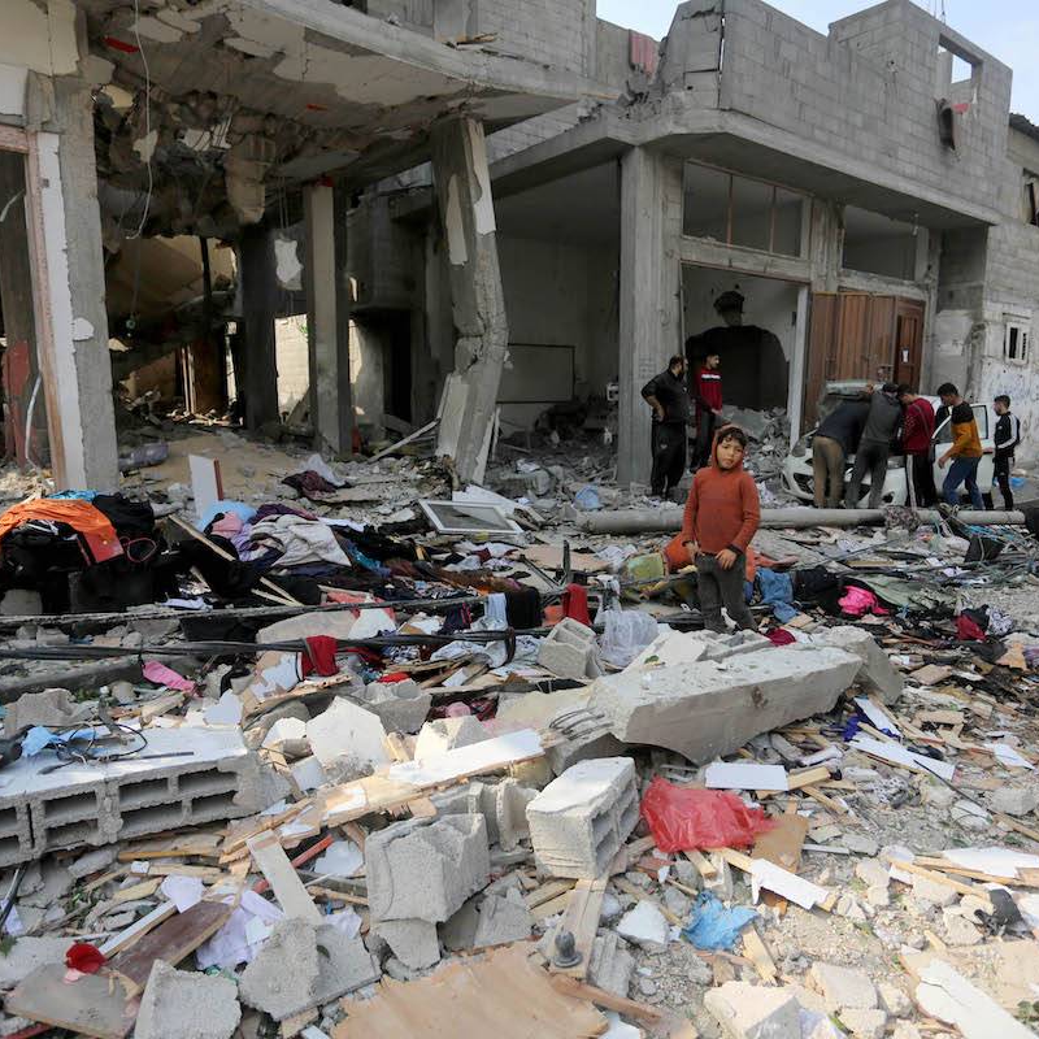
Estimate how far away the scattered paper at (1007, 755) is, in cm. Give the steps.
Edge pixels: (991, 743), (1028, 769)
True span ≈ 22.9 cm
Apparent span = √((1028 - 991)² + (769 - 743)²) = 45 px
Focal length ≈ 790 px
Distance = focal length · true span / apparent span = 790 · 22.9 / 45 = 402.0 cm
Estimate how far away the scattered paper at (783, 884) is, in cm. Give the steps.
Edge pixels: (748, 868), (828, 901)
True span ≈ 31.7 cm
Apparent span = √((828 - 748)² + (901 - 868)²) = 87 px
Distance = focal length · true span / apparent span = 790 · 31.7 / 87 = 287.9 cm
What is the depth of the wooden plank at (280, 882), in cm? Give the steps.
Edge pixels: (264, 833), (315, 922)
True span ≈ 35.9 cm
Apparent span = √((315 - 264)² + (922 - 833)²) = 103 px
Distance = focal length · true span / apparent span = 790 · 35.9 / 103 = 275.3 cm
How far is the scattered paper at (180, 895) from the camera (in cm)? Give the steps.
Edge pixels: (159, 890), (205, 890)
True span ≈ 16.2 cm
Apparent span = 205 - 159 = 46 px
Distance = focal length · true span / apparent span = 790 · 16.2 / 46 = 278.2 cm
